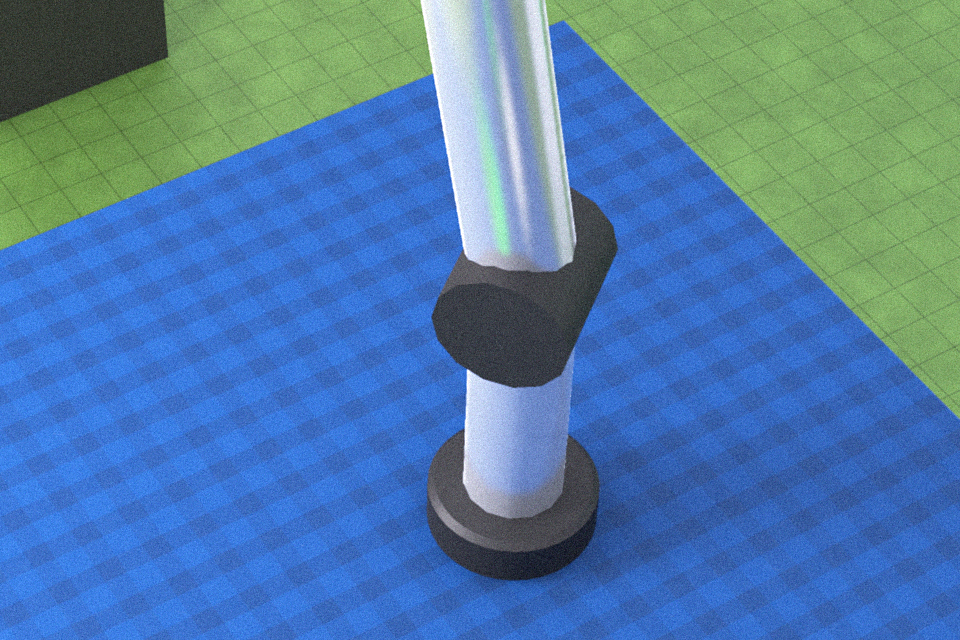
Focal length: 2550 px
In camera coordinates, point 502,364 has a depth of 1.34 m.
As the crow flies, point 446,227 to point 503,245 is 0.37 m.
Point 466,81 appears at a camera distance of 1.22 m.
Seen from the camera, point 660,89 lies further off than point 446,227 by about 1.48 m.
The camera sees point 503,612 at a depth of 1.45 m.
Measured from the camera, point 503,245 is 1.30 m away.
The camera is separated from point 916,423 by 1.56 m.
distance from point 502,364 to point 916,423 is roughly 0.34 m
